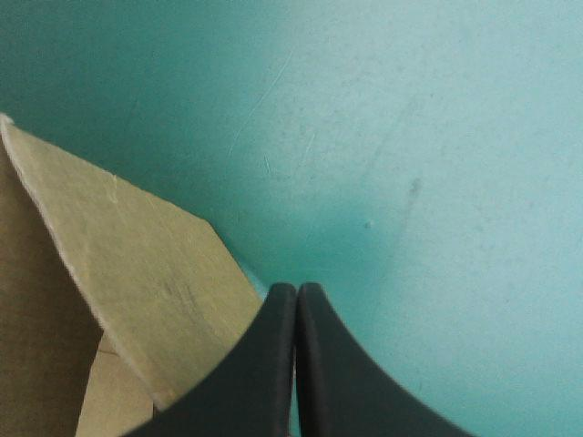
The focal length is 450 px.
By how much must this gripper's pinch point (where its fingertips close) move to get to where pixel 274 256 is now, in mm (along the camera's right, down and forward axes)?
(-12, 6, 171)

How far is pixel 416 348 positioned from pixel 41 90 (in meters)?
0.304

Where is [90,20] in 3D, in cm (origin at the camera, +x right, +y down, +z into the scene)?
(-13.7, -12.2, 31.2)

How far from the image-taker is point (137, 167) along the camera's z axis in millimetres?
306

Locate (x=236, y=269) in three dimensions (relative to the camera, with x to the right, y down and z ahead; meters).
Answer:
(-0.034, 0.045, 0.281)

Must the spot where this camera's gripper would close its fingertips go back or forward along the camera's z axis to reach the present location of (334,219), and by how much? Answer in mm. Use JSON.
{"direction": "forward", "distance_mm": 166}

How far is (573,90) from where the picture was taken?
272 millimetres

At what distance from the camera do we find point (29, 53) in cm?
31.7

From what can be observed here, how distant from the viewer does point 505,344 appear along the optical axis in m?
0.274

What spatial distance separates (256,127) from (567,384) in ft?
0.807

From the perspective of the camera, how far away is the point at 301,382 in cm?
9.7

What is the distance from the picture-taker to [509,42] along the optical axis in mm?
277

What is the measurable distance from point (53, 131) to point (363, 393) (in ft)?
1.013

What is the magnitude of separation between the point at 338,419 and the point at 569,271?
262 millimetres

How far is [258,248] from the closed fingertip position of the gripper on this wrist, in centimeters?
17.4

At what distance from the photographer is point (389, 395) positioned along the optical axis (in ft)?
0.232

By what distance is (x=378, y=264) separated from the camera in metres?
0.285

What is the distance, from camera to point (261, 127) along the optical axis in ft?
0.970

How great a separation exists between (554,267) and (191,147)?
238 millimetres

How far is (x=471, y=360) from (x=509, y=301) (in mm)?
42

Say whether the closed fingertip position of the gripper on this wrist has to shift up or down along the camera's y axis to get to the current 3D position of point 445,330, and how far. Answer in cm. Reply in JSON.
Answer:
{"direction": "down", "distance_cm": 5.0}

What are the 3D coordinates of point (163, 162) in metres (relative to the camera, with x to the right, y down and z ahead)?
(-0.085, -0.024, 0.304)
